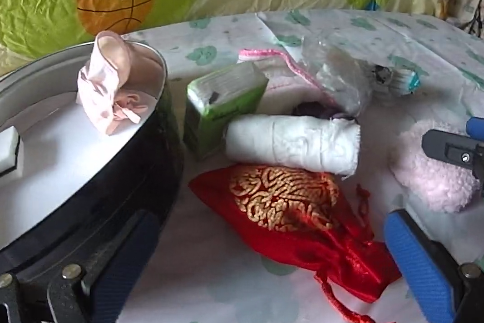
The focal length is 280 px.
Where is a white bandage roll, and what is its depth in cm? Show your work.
Pixel: (310, 143)
Edge pixels: (226, 133), (359, 149)
Apparent size = sqrt((359 - 226)^2 + (149 - 133)^2) = 134 px
Physical size ≈ 7.7 cm
Depth = focal length * physical size / apparent size = 280 * 7.7 / 134 = 16.1 cm
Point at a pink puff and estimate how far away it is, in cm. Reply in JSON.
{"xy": [446, 186], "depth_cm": 15.2}
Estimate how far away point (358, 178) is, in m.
0.190
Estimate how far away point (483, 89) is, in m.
0.302
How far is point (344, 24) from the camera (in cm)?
47.1
